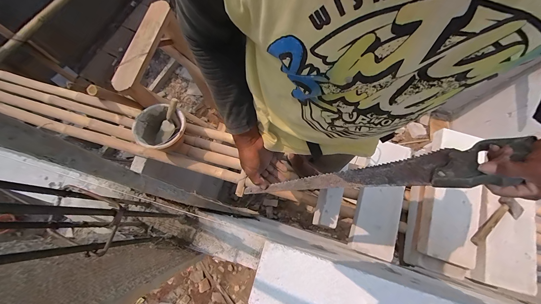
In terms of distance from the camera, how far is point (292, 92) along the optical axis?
0.312 meters

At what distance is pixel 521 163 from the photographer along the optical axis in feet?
1.110

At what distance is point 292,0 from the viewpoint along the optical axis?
0.514 ft

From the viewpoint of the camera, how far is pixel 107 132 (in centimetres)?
143.0

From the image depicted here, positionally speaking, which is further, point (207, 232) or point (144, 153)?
point (144, 153)

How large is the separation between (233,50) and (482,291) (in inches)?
59.59

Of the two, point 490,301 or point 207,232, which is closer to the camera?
point 207,232

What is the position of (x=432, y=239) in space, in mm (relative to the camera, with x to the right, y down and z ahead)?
(715, 386, 1011)

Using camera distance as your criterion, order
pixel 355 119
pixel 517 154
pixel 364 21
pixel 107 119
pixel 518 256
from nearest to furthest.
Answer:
1. pixel 364 21
2. pixel 355 119
3. pixel 517 154
4. pixel 518 256
5. pixel 107 119

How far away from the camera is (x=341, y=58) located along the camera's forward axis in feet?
0.604

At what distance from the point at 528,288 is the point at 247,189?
130.2cm

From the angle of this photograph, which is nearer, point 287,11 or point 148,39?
point 287,11

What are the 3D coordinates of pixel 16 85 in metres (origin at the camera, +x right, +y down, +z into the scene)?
(-1.672, -0.437, 1.509)

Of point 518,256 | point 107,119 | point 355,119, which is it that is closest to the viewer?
point 355,119

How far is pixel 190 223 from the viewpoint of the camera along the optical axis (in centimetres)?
47.5

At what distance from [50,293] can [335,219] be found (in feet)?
3.243

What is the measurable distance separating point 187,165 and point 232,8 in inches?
49.35

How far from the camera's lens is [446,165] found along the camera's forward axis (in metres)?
0.397

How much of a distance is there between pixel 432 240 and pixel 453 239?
3.54 inches

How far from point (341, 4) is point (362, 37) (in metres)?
0.030

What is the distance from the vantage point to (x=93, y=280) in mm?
256

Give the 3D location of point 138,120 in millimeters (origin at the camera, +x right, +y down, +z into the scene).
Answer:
(-698, -169, 1212)

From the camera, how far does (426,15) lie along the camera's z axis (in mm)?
154
